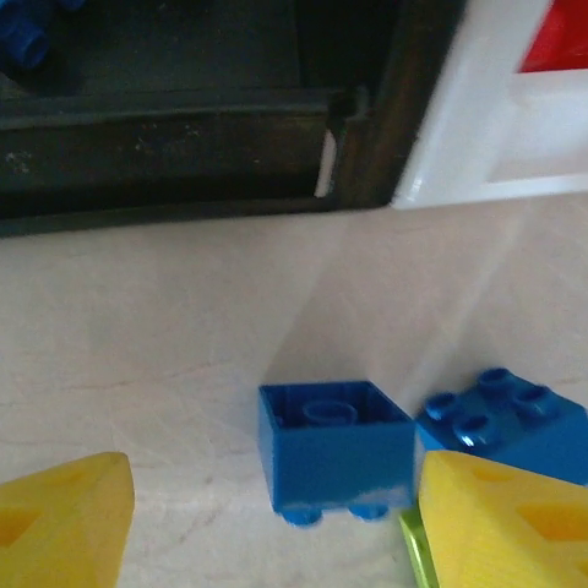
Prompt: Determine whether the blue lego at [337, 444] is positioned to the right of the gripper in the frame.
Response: yes

